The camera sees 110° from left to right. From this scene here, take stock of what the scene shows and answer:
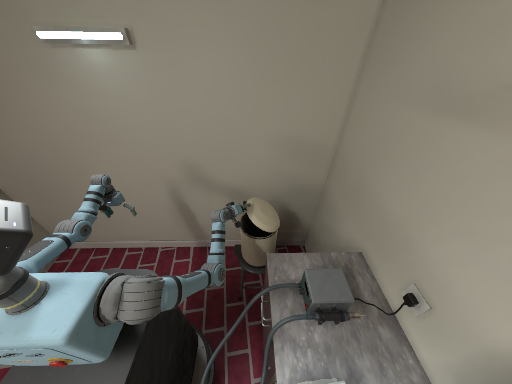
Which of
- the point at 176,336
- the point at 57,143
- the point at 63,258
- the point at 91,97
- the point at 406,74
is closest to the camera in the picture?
the point at 406,74

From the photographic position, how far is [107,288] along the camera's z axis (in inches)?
16.86

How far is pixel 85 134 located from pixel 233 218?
1.122m

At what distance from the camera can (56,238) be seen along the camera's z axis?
0.635 metres

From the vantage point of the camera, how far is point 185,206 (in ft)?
5.177

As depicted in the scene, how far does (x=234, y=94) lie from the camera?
1034 millimetres

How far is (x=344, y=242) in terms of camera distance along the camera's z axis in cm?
115.5

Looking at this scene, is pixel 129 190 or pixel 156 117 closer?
pixel 156 117

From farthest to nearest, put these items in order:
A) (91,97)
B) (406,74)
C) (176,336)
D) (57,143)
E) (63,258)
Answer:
(63,258)
(57,143)
(91,97)
(176,336)
(406,74)

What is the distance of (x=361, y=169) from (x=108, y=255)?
2.359 m

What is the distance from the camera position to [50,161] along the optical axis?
4.169 ft

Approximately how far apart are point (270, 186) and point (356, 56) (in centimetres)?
93.0

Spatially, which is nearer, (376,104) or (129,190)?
(376,104)

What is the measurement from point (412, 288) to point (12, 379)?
1.220 m

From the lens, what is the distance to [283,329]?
705mm

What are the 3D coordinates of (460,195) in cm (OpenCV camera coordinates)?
(57.9, 1.0, 51.5)

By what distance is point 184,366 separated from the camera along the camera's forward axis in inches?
35.47

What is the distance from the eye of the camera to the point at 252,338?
1.343 metres

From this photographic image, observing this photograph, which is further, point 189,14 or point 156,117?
point 156,117

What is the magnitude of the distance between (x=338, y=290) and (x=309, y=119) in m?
0.937

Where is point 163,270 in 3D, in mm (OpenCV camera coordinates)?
(-879, 746, 1729)

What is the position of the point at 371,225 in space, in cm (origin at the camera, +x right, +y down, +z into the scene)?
(56.9, 16.5, 89.6)

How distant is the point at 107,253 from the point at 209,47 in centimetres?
209.1
